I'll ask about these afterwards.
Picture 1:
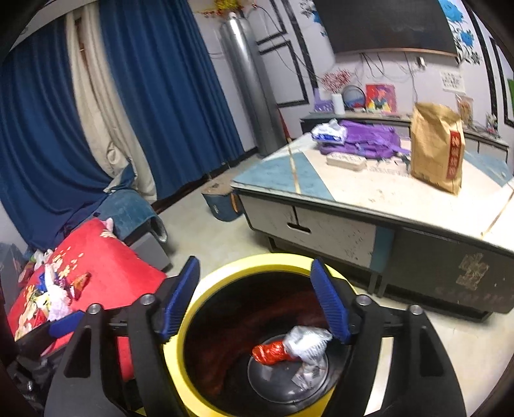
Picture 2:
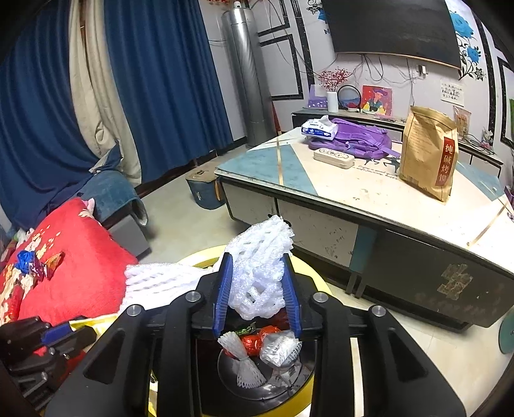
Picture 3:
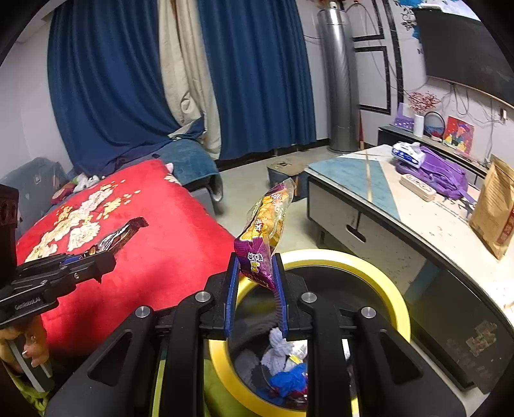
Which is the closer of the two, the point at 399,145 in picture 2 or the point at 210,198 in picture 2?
The point at 399,145 in picture 2.
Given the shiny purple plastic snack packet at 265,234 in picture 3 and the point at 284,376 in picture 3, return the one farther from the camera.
The point at 284,376 in picture 3.
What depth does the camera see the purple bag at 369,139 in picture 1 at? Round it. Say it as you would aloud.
Two feet.
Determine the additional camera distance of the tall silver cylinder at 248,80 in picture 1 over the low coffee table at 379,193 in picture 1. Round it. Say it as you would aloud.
Four feet.
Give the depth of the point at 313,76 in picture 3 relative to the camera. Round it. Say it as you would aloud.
Six feet.
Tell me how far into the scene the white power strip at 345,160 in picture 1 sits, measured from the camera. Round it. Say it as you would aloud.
Two feet.
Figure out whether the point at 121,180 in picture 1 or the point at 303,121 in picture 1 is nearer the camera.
The point at 121,180 in picture 1.
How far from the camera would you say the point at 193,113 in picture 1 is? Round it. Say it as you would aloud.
Six feet.
